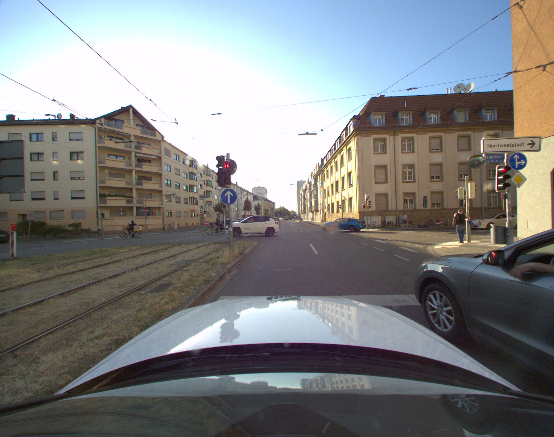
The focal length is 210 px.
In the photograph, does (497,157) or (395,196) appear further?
(395,196)

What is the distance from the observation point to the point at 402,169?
979 inches

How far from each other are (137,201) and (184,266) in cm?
3164

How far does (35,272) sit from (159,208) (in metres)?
32.1

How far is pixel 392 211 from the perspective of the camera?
24.8 m

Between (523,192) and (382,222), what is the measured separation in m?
16.9

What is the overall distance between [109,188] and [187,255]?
31498 mm

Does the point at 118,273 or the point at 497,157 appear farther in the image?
the point at 497,157

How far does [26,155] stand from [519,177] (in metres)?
18.5

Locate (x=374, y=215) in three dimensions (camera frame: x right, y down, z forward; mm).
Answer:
(11217, -200, 24857)

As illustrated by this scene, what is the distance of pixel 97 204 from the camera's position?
28778 millimetres

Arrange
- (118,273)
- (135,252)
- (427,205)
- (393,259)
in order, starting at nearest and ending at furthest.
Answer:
(118,273), (393,259), (135,252), (427,205)

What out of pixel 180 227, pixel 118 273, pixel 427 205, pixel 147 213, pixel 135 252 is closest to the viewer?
pixel 118 273

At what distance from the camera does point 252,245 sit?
33.1ft

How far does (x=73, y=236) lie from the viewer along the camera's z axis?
85.4ft

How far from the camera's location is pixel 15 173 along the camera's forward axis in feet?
23.7

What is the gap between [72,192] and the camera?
29.7 meters

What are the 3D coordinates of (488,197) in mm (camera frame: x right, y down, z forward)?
(24575, -2378, 24576)

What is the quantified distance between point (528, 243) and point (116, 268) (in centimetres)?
911

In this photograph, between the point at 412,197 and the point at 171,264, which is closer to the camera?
the point at 171,264

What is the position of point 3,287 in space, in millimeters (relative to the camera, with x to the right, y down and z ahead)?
(-6429, 1605, 4805)

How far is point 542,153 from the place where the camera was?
299 inches

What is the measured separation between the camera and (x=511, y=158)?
22.8ft
